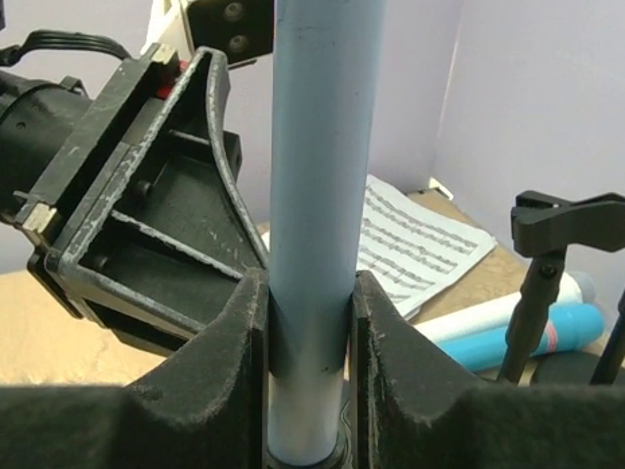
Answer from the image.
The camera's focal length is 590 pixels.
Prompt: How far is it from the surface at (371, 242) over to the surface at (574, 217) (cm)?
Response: 37 centimeters or so.

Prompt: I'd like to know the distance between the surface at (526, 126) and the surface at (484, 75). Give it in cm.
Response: Roughly 10 centimeters in a straight line.

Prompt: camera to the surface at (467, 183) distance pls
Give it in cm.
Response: About 82 centimeters from the camera.

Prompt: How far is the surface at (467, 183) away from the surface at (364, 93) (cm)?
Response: Estimated: 75 centimeters.

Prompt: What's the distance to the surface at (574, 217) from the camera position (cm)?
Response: 36 centimeters, roughly.

